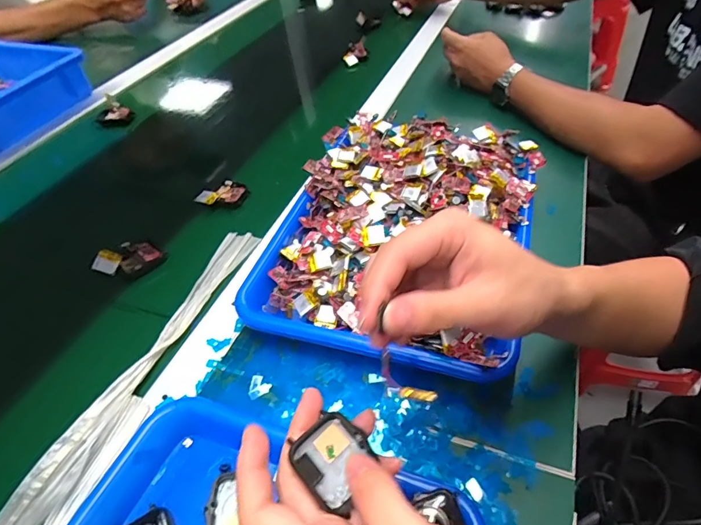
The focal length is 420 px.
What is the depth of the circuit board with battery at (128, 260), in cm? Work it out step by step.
Edge pixels: (92, 262), (166, 258)
Real size ≈ 7.7 cm
Apparent size = √((166 − 92)² + (262 − 258)²) = 74 px
Depth = focal length × real size / apparent size = 420 × 7.7 / 74 = 43.7 cm
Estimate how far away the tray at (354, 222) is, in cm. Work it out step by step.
Edge pixels: (237, 292), (517, 358)
Real size ≈ 30.7 cm
Apparent size = √((517 − 237)² + (358 − 292)²) = 288 px
Depth = focal length × real size / apparent size = 420 × 30.7 / 288 = 44.8 cm
